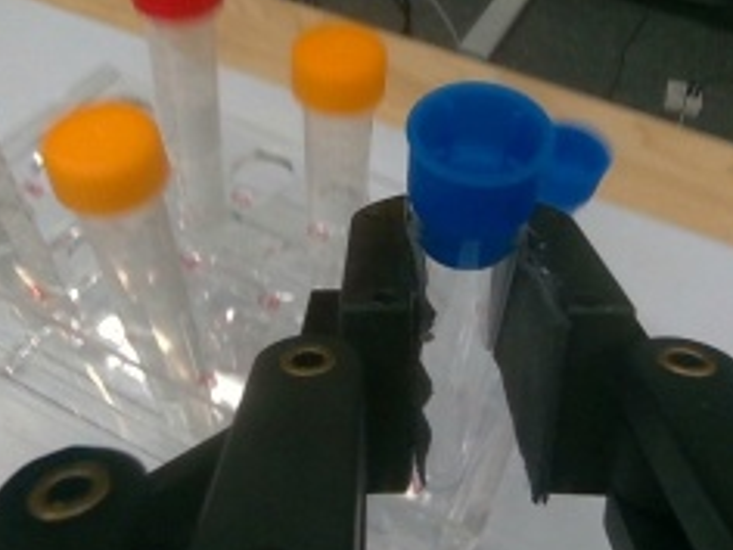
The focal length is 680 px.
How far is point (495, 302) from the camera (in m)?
0.087
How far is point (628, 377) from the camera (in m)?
0.071
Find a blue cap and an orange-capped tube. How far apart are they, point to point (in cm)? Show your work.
Blue cap: pixel (479, 128), depth ≈ 7.1 cm
Orange-capped tube: pixel (340, 54), depth ≈ 14.5 cm
Offset across the image ≈ 3.3 cm
Depth offset = 14.5 - 7.1 = 7.4 cm
Straight-line distance = √(offset across the image² + depth offset²) = √(3.3² + 7.4²) = 8.1 cm
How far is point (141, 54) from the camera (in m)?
0.335
